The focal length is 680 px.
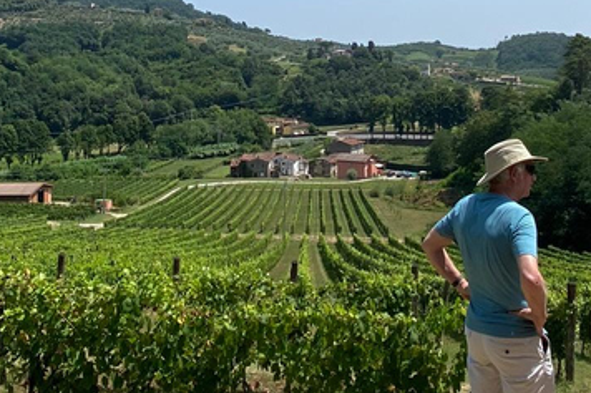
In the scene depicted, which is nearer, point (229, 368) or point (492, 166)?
point (492, 166)

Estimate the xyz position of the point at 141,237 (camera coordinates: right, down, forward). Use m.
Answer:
(-9.36, 2.59, 42.32)

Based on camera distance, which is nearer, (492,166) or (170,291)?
(492,166)

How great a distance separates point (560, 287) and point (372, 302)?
28.2 feet

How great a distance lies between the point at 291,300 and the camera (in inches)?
373

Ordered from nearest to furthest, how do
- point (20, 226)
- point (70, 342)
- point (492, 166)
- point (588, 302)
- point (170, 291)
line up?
point (492, 166) < point (70, 342) < point (170, 291) < point (588, 302) < point (20, 226)

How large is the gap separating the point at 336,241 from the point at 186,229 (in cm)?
1146

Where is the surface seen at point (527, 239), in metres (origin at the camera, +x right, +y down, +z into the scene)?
(1.17, 0.22, 3.35)

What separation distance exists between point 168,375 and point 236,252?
29.9m

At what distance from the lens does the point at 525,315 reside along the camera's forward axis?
11.1ft

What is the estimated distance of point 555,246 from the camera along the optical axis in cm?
5816

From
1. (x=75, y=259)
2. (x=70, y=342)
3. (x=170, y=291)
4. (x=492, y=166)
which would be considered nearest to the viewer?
(x=492, y=166)

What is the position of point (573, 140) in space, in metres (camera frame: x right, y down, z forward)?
(26.98, -5.43, 64.10)

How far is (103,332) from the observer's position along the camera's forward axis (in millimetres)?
7736

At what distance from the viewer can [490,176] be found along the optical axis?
356 centimetres

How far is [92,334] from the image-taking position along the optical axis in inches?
304

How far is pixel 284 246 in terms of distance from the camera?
45.9m

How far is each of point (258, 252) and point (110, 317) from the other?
31.9 metres

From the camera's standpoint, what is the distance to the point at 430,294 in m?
13.9

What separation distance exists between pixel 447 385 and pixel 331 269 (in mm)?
29517

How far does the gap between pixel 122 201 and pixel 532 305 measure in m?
74.6

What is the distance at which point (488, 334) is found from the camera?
11.5ft

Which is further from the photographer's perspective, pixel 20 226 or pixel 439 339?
pixel 20 226
